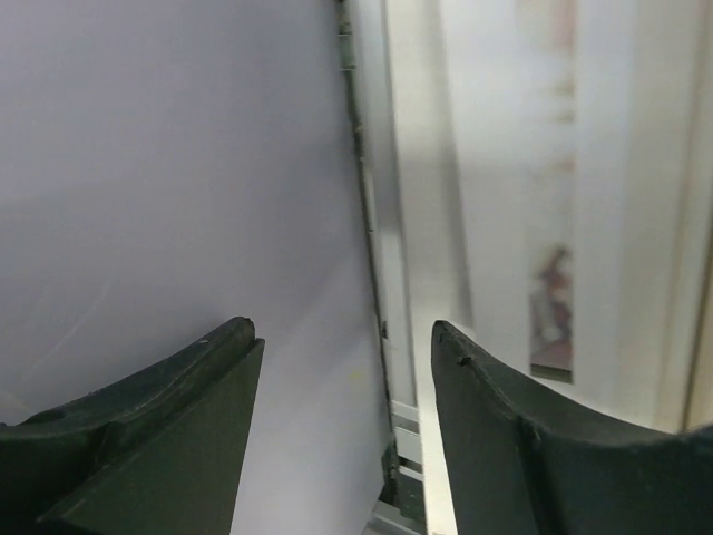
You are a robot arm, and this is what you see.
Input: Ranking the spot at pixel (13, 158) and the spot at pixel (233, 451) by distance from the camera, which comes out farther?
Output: spot at pixel (233, 451)
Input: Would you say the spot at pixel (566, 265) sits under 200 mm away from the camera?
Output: Yes.
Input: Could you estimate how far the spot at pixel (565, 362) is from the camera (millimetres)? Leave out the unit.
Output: 137
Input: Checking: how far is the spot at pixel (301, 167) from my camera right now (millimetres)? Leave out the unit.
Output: 165
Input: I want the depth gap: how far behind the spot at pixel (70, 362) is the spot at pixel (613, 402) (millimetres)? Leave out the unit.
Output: 31
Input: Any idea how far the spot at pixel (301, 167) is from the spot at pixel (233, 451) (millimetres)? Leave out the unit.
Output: 93
